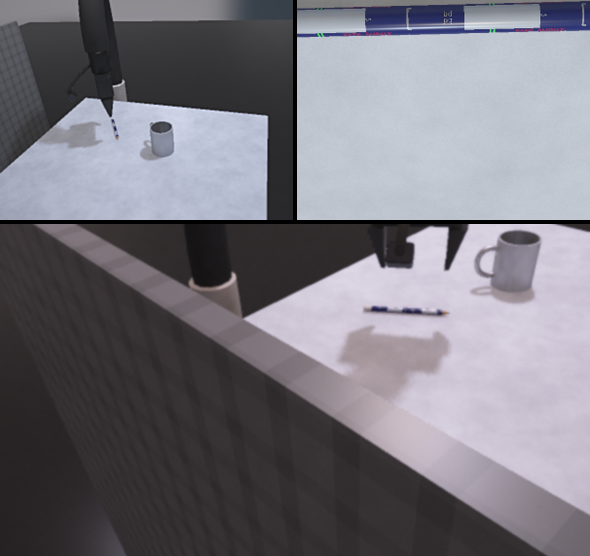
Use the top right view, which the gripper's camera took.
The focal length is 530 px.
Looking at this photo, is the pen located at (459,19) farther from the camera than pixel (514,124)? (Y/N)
N.

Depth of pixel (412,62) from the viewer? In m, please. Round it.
Relative to the camera, pixel (412,62) sits at a depth of 0.20 metres.

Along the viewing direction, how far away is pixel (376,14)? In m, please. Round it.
Measured from the camera, pixel (376,14) is 0.17 metres away.

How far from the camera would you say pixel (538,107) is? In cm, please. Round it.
Pixel (538,107) sits 21 centimetres from the camera.

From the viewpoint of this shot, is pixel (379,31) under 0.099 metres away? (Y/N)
N.

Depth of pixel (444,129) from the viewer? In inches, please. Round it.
The camera sees pixel (444,129) at a depth of 9 inches.

